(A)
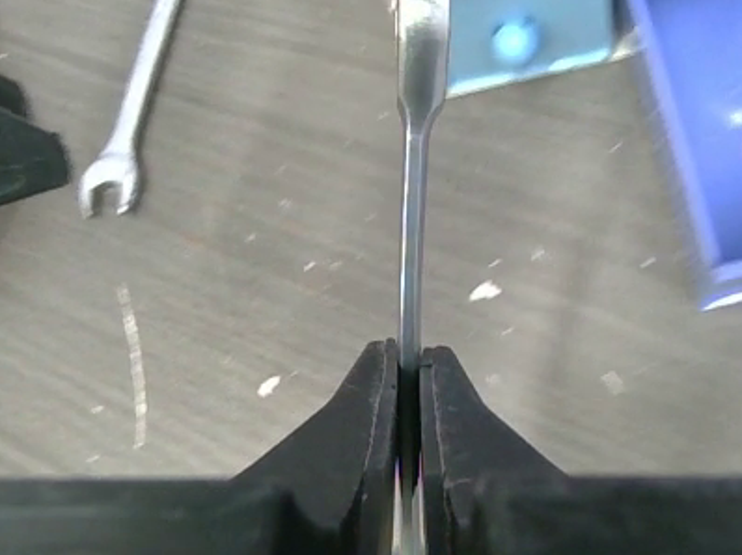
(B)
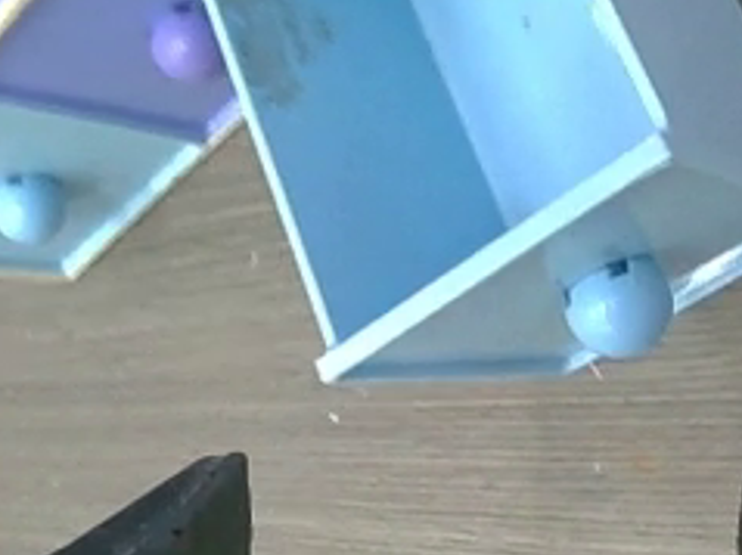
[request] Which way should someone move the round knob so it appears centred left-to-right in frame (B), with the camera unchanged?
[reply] left
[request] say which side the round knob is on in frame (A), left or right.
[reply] right
